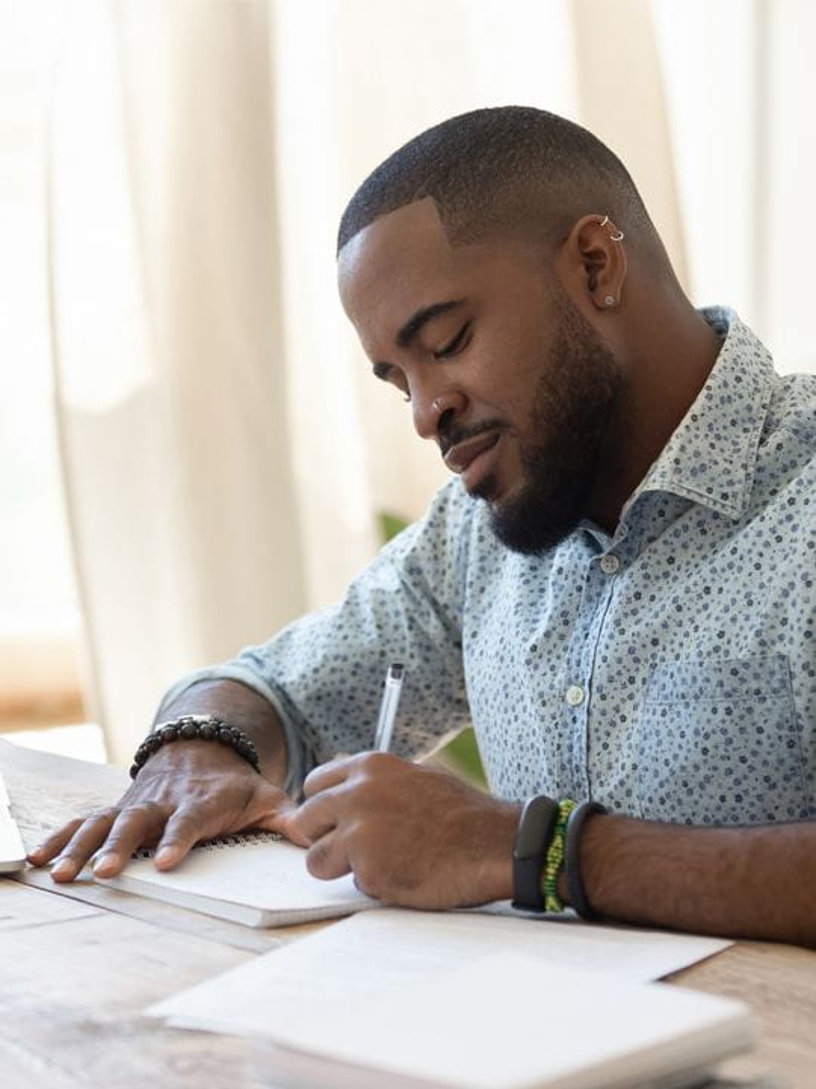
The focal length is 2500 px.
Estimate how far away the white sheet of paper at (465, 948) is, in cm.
129.3
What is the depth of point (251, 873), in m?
1.46
